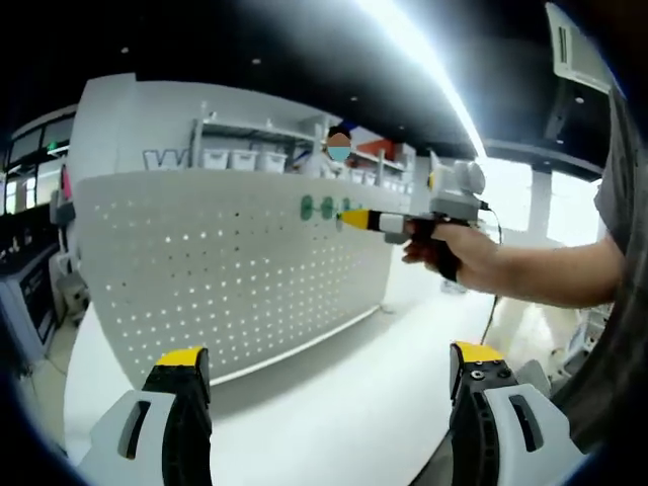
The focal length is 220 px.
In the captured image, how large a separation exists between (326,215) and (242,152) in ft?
6.654

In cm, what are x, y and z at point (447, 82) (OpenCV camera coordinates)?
(142.5, -196.2, 168.2)

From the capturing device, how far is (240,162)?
2004 millimetres

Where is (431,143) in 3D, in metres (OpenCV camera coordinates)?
(2.529, -2.521, 4.314)

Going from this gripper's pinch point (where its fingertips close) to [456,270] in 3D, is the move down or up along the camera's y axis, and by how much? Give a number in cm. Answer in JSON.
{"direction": "up", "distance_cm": 2.1}

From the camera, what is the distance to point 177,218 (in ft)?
0.748

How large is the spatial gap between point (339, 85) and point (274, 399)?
3347 millimetres

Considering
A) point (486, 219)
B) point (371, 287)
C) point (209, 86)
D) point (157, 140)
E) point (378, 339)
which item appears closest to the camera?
point (378, 339)

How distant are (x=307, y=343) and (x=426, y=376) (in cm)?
28.5

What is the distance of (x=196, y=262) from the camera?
0.261 metres

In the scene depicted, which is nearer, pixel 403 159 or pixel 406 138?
pixel 406 138

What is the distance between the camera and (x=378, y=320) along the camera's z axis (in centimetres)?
59.8

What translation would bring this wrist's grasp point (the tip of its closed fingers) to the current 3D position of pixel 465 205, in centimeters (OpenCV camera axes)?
(16.2, -10.0, 8.4)

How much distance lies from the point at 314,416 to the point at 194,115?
10.007 ft

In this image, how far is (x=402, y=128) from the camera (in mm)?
3739

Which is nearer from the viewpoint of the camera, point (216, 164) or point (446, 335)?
point (446, 335)

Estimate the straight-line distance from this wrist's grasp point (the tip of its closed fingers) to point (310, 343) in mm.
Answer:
392

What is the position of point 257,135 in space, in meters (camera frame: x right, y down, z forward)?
(-0.867, -1.402, 2.324)

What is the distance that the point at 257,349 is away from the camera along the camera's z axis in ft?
1.213

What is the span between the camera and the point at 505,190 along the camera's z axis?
141.62 inches

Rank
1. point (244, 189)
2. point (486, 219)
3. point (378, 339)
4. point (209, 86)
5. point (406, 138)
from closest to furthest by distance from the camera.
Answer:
point (244, 189) → point (378, 339) → point (209, 86) → point (486, 219) → point (406, 138)

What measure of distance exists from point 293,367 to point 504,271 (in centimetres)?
41.1

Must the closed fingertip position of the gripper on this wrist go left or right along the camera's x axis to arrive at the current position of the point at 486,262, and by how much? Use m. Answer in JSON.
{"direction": "right", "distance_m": 0.176}

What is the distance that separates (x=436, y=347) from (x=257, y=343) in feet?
1.422

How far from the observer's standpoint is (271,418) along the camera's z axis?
263 mm

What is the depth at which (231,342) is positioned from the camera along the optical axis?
1.065ft
